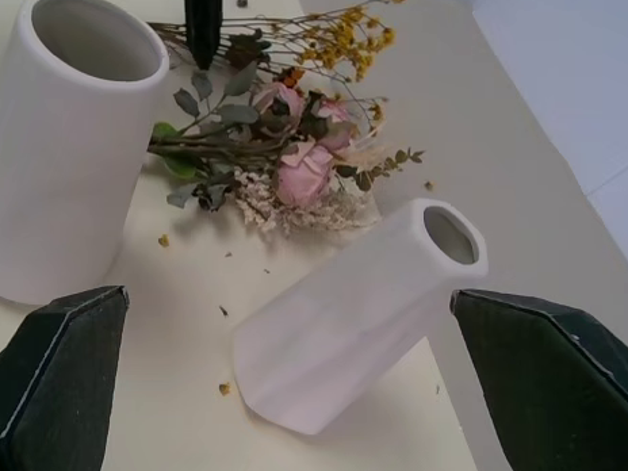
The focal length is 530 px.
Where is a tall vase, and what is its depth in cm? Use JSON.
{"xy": [64, 134], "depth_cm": 19.7}
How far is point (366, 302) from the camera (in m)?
0.234
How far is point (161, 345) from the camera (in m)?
0.303
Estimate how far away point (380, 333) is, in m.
0.237
